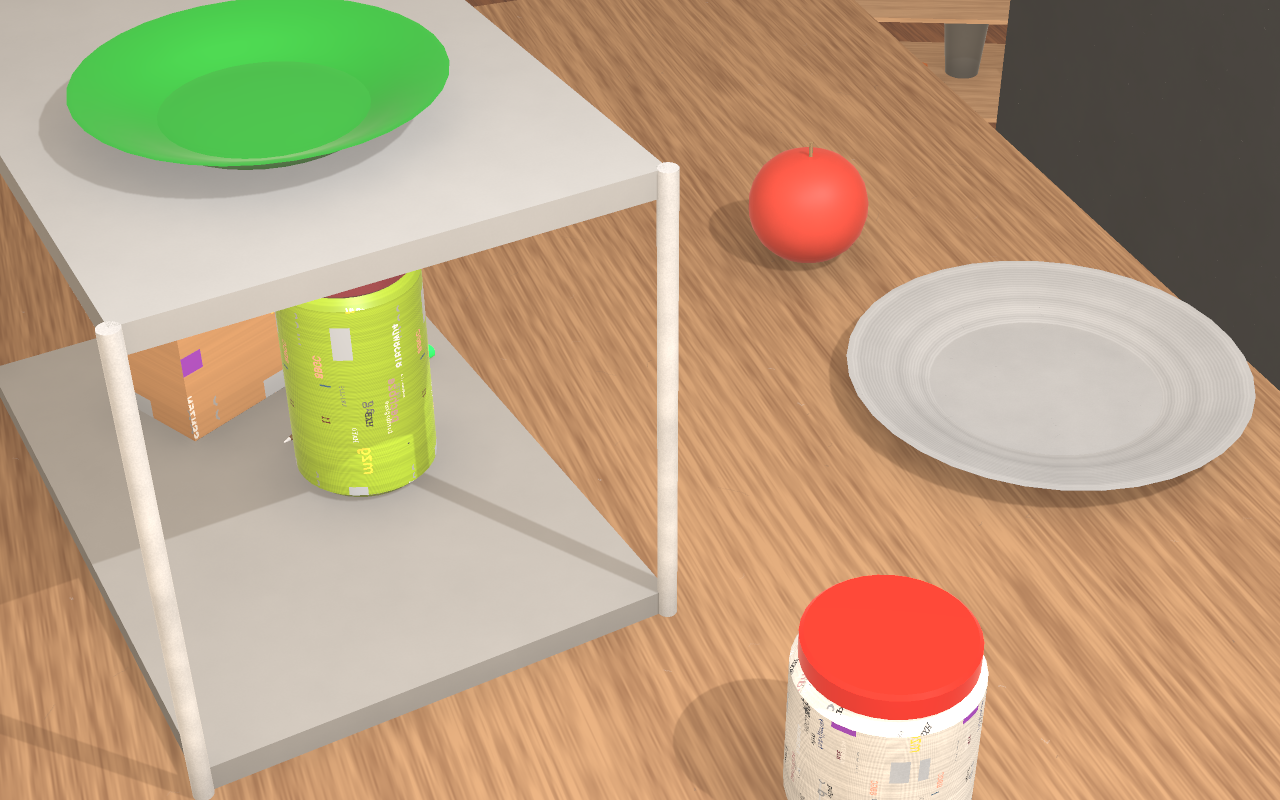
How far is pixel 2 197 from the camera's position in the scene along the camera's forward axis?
136.0cm

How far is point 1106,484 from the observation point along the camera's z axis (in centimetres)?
105.4

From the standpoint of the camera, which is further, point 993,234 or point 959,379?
point 993,234

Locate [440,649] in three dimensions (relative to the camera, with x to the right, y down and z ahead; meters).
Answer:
(-0.100, 0.126, 0.955)

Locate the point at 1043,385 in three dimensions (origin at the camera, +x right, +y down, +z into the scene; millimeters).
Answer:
(246, -9, 1155)

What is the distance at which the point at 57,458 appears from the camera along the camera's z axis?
108.6 cm

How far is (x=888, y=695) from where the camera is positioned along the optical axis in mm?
807

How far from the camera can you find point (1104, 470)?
1.07 m

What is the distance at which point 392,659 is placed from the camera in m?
0.95

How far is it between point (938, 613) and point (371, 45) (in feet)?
1.25

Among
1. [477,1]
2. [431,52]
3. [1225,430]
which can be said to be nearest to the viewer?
[431,52]

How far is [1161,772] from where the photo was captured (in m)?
0.90

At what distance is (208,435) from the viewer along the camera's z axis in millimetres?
1103

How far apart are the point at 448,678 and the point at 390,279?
0.681 feet

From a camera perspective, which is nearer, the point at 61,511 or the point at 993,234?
the point at 61,511

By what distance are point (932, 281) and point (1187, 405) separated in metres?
0.19

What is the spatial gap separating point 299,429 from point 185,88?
0.706 feet
